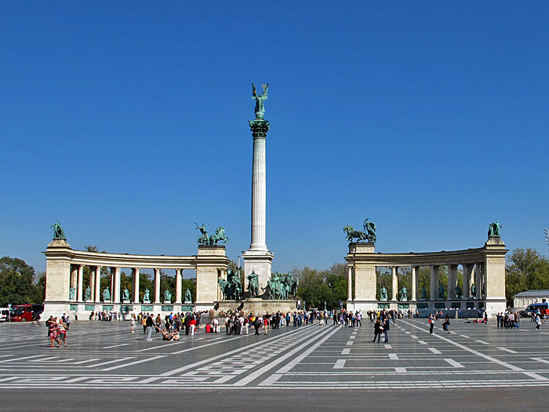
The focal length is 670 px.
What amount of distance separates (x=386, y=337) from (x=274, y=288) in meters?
36.1

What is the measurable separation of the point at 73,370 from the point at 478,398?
15664mm

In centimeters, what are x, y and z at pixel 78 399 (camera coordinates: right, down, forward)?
(-531, 526, 1816)

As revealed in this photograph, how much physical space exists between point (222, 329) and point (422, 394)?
4434 centimetres

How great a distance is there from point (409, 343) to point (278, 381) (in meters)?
21.3

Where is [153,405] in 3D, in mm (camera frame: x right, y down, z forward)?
(-3121, 5131, 17219)

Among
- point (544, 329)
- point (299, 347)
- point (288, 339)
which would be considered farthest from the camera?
point (544, 329)

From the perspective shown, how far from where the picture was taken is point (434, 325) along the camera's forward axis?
69500mm

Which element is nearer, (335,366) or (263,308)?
(335,366)

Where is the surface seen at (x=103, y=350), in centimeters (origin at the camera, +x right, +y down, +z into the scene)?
(-939, 794, 3678)

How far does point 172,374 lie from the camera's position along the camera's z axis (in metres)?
24.3

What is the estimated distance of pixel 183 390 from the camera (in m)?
20.1

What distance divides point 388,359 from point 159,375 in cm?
1112

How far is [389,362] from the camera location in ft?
95.1

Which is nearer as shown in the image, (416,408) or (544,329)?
(416,408)

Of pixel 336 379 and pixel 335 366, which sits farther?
pixel 335 366

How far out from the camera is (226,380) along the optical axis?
22641mm

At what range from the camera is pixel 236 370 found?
25.7 meters

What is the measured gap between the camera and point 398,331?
56.7 m

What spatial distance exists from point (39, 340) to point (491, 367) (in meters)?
33.3

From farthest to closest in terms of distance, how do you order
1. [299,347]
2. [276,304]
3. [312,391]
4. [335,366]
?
[276,304] > [299,347] > [335,366] > [312,391]

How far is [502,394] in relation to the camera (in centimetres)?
1891

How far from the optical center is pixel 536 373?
24.3m
